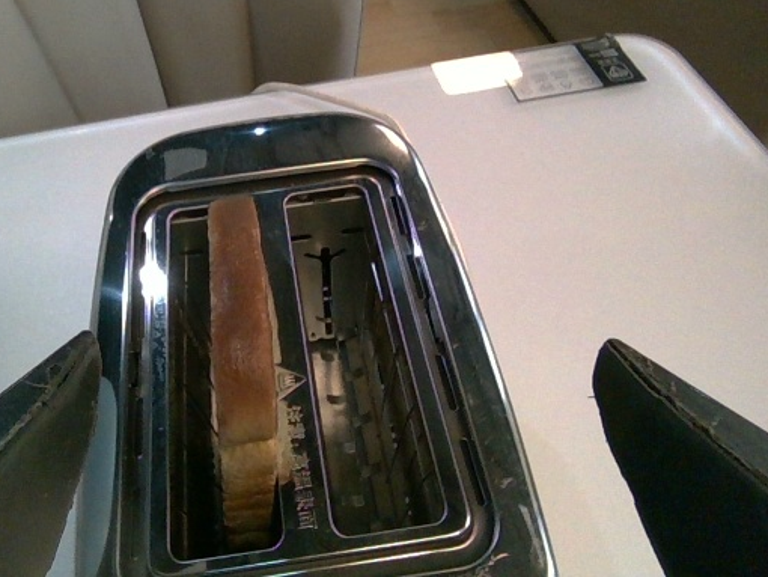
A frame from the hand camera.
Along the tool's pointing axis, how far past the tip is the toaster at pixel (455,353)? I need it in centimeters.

9.1 cm from the fingertips.

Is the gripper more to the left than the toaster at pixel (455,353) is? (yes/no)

Yes

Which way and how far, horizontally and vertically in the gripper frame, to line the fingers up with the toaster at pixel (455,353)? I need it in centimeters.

It's 5.0 cm right and 8.3 cm down in the gripper's frame.

